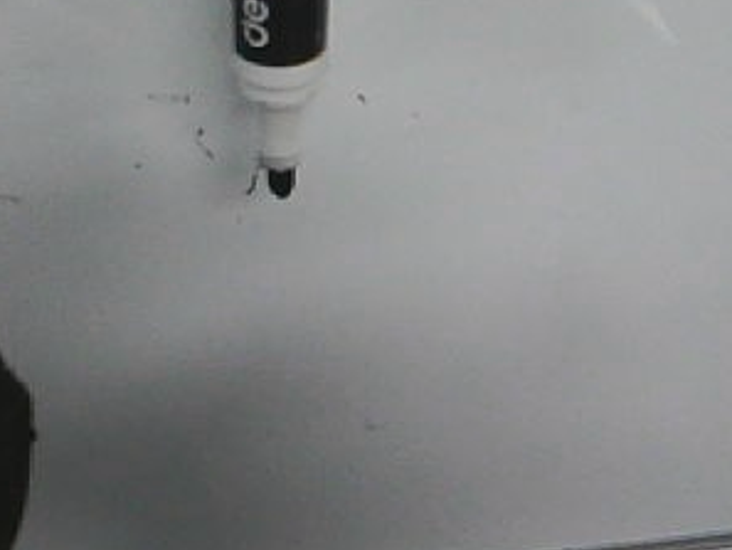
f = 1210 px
please estimate depth for the surface at 723,65
Answer in a sentence. Looking through the camera, the surface at 723,65 is about 22 centimeters away.
The surface at 316,287: more than 19 centimeters from the lens or not? Return a boolean. True
Depth reading at the surface at 341,154? Answer in a sentence. The camera depth at the surface at 341,154 is 23 centimeters.
Determine whether the surface at 195,109 is positioned farther from the camera than the surface at 548,526. Return a boolean. False
If you measured straight from the surface at 195,109 to the surface at 548,526 with a ruler, what would you get? Answer in a sentence. Measured point to point, the surface at 195,109 and the surface at 548,526 are 16 centimeters apart.
Does the gap between the lens and the surface at 97,99 exceed 10 centimeters? Return a boolean. True
If I'm looking through this camera, how far away is the surface at 45,102? Answer in a sentence. From the viewpoint of this photo, the surface at 45,102 is 22 centimeters away.
